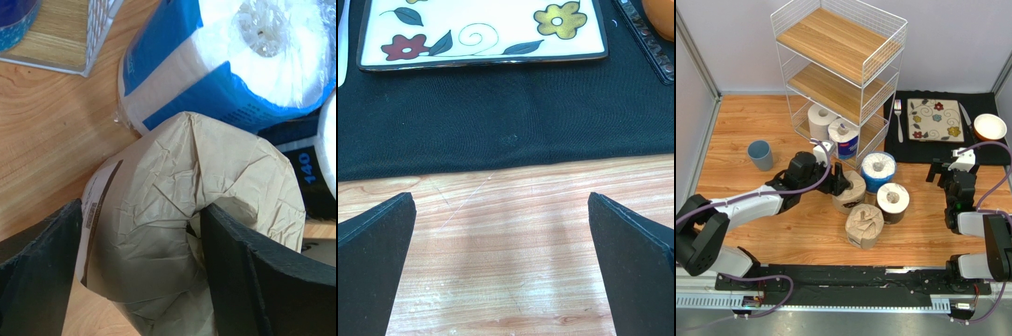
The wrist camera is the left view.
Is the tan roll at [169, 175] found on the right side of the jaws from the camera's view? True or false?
true
